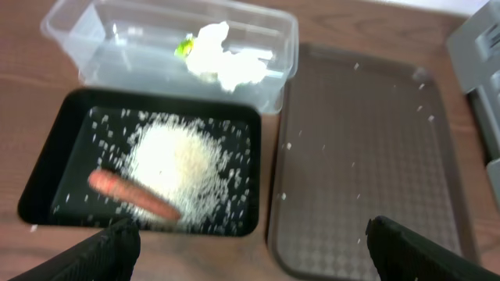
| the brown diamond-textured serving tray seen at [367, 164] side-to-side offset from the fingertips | Right 7 inches. |
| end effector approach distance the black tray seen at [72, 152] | 9 inches. |
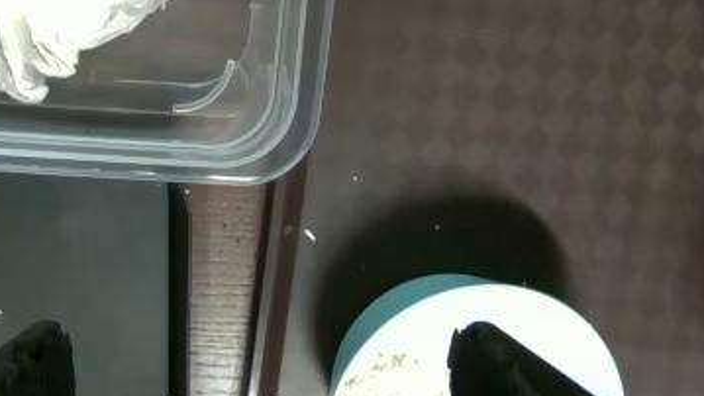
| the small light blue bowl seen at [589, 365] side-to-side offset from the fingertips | Right 5 inches. |
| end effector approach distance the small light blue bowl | 4 inches. |
